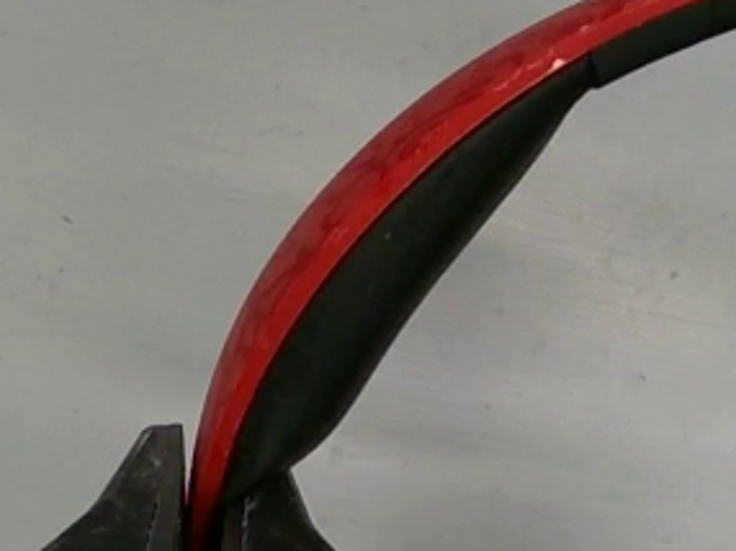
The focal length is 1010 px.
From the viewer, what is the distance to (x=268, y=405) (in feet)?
0.38

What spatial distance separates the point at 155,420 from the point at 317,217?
0.829 ft

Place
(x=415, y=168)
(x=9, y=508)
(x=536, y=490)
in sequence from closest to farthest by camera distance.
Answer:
(x=415, y=168) → (x=9, y=508) → (x=536, y=490)

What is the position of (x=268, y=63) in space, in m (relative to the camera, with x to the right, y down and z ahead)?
(-0.036, -0.075, 0.363)

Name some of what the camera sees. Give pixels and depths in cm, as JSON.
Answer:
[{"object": "thin red-and-black headband", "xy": [482, 145], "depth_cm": 11.4}]

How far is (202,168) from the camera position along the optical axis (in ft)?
1.17

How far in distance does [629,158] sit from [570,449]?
107 millimetres

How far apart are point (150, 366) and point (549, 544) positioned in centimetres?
15.7

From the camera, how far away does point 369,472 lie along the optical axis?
14.21 inches

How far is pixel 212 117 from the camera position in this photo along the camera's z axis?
35.9 centimetres

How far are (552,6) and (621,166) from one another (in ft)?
0.20

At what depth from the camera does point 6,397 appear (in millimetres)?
344

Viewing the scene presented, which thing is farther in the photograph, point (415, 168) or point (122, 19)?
point (122, 19)

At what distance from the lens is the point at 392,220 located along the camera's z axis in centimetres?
11.2

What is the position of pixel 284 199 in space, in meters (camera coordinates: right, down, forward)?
(-0.030, -0.027, 0.361)

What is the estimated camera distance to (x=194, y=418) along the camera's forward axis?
0.35 metres

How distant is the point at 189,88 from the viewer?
359 mm

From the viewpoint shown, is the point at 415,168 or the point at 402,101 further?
the point at 402,101
